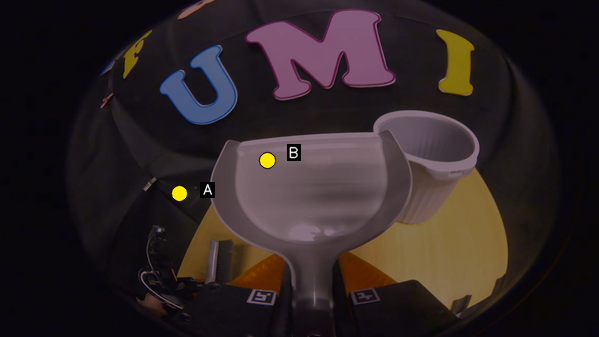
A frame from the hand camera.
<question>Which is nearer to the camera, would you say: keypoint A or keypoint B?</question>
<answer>Keypoint B</answer>
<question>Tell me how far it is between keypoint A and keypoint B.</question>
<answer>Around 68.7 cm</answer>
